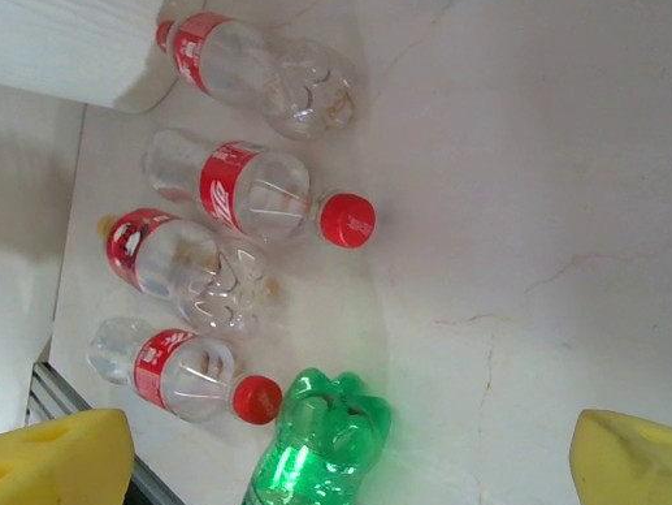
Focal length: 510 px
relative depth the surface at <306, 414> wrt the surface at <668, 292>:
72 mm
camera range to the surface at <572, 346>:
226 mm
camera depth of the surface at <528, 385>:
239 mm
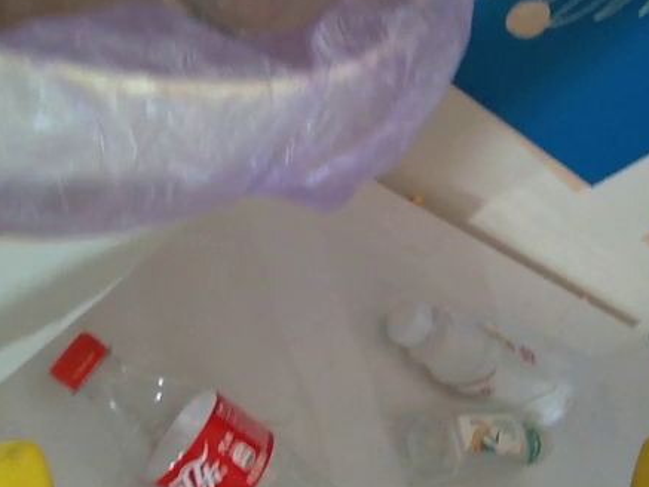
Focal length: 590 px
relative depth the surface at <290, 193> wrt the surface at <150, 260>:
-288 mm
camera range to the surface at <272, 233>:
500 mm
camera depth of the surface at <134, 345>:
381 mm
